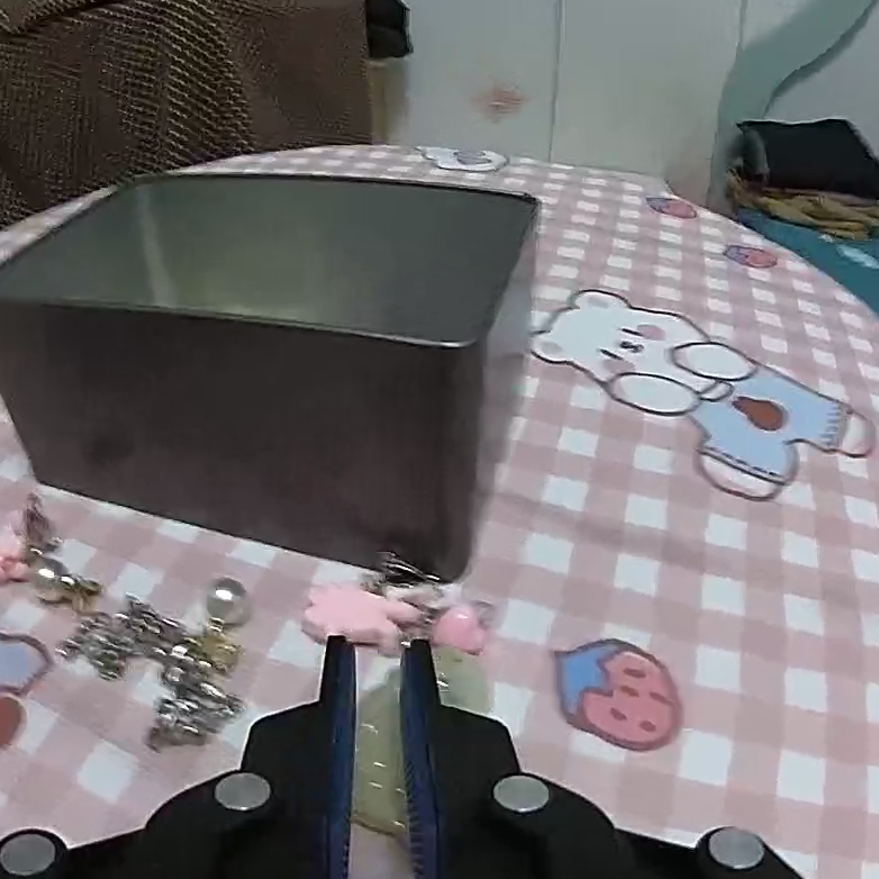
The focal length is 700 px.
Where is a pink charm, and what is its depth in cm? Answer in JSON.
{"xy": [359, 615], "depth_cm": 15.7}
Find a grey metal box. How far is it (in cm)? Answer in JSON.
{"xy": [290, 361], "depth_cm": 13.9}
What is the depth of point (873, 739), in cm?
12.5
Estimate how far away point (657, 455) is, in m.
0.20
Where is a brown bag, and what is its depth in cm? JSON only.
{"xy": [90, 82], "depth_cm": 73.3}
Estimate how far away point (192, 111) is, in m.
0.73
